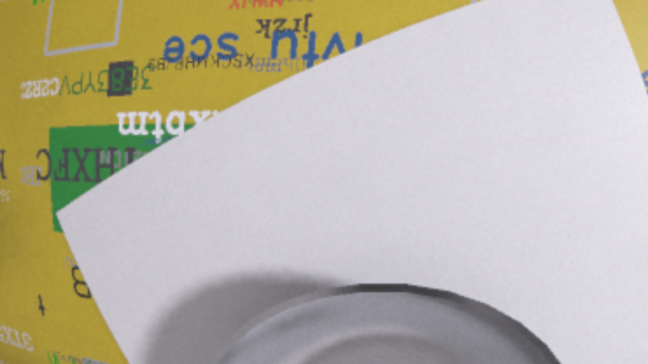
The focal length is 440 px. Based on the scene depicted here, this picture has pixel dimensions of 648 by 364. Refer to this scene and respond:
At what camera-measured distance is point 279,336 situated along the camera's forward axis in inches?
6.54

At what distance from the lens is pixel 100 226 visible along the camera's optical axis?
19.7cm

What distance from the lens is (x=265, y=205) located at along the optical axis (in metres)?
0.182

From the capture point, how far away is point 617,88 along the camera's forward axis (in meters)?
0.151

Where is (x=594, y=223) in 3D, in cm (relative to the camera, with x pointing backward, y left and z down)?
(-15.9, -11.4, 1.6)

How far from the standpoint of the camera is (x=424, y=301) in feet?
0.494

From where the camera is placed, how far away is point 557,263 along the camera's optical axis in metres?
0.164

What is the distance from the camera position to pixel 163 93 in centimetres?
18.6

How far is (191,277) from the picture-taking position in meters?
0.191

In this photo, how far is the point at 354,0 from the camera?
0.169 meters
